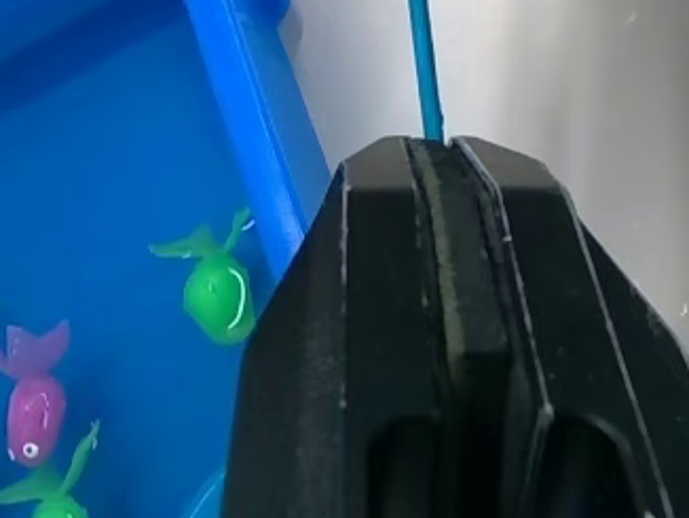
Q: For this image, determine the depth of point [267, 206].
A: 16.3 cm.
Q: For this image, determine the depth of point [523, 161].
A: 7.7 cm.
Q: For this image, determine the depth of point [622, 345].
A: 6.0 cm.
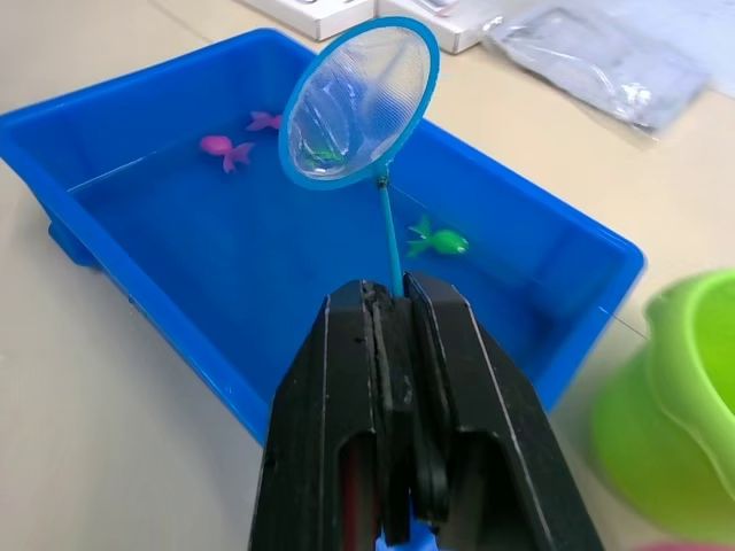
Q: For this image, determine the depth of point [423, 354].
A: 6.8 cm.
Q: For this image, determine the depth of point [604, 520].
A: 21.7 cm.
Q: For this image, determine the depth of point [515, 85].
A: 50.5 cm.
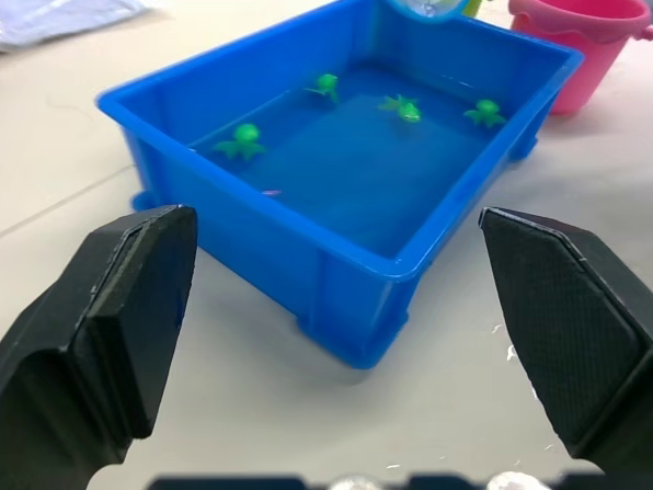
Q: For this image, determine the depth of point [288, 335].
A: 22.5 cm.
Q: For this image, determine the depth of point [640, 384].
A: 5.8 cm.
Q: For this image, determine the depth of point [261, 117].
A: 32.8 cm.
